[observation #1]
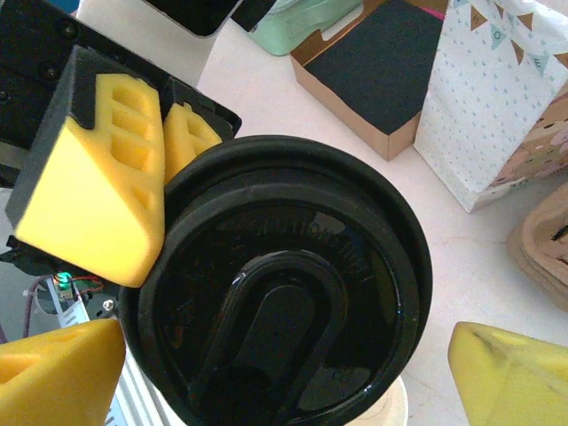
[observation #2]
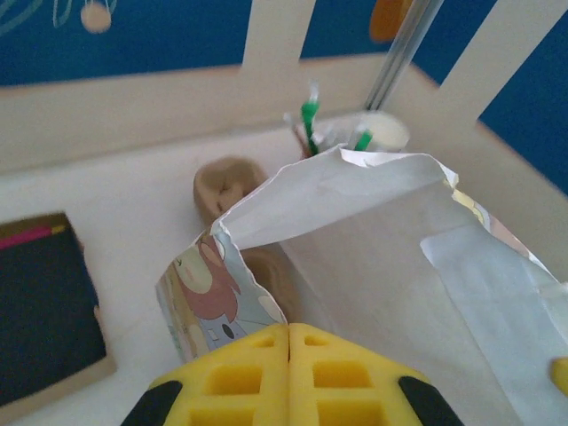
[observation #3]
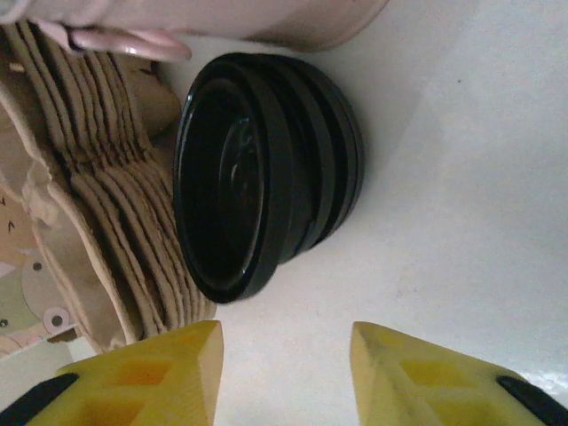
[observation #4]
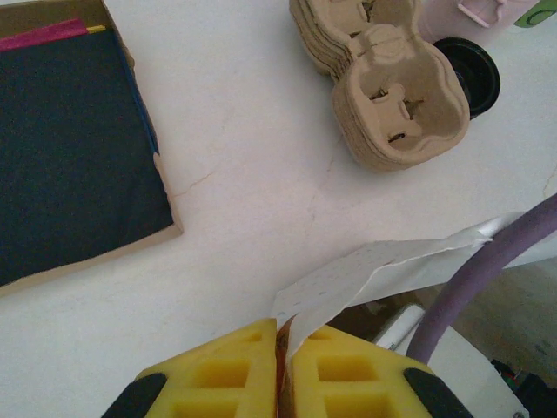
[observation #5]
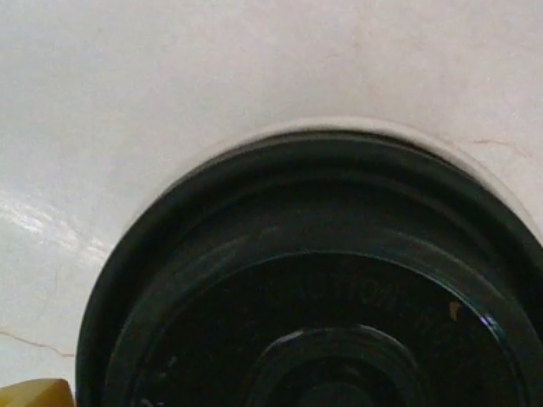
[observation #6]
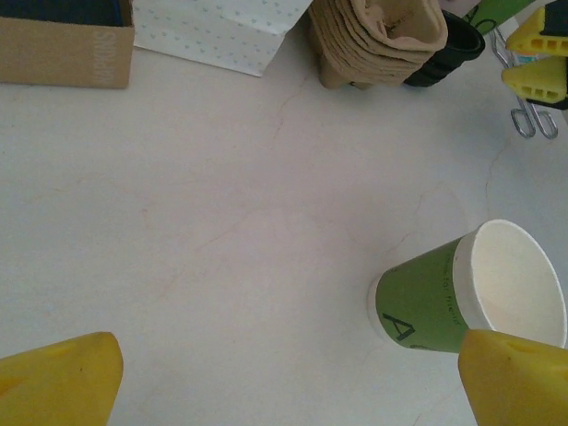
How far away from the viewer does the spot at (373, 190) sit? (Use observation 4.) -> 361 mm
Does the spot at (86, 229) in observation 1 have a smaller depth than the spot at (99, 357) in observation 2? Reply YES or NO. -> YES
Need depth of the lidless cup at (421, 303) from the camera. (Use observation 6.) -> 237 mm
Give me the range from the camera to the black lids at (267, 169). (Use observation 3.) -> 101 mm
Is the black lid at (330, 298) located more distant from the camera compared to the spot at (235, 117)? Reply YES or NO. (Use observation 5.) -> NO
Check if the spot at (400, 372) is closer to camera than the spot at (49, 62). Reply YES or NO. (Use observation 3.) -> YES
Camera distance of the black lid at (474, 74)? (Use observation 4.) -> 375 mm
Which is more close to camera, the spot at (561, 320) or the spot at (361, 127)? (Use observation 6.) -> The spot at (561, 320)
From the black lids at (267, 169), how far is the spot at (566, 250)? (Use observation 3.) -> 103 mm
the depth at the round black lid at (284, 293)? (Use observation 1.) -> 81 mm
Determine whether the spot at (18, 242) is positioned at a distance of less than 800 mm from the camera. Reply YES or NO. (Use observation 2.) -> YES
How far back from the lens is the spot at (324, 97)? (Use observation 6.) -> 354 mm
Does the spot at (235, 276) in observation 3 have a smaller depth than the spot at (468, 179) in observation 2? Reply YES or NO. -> YES
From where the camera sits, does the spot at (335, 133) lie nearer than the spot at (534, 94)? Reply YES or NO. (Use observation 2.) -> YES
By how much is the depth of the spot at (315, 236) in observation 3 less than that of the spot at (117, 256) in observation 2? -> 350 mm
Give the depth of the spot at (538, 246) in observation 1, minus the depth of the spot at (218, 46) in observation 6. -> 46 mm
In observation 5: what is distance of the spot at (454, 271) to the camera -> 77 mm
